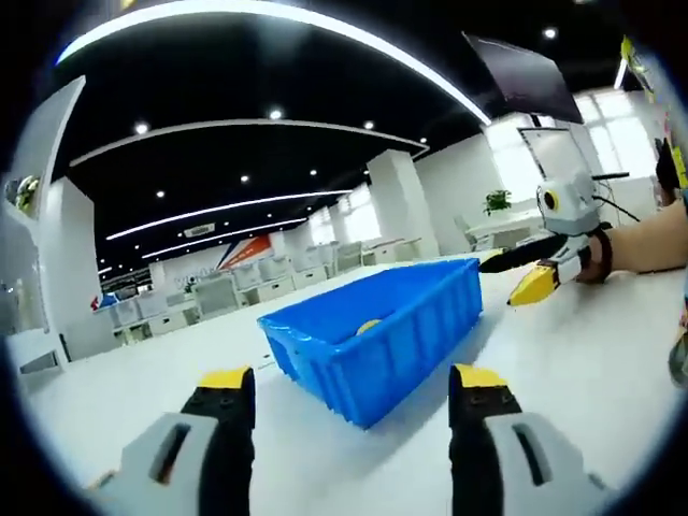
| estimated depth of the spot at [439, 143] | 430.3 centimeters |
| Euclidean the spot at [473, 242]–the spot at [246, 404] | 244.8 centimeters |
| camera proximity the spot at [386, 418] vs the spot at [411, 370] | the spot at [386, 418] |
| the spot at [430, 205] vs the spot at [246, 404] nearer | the spot at [246, 404] |
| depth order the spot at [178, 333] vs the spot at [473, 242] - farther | the spot at [473, 242] |
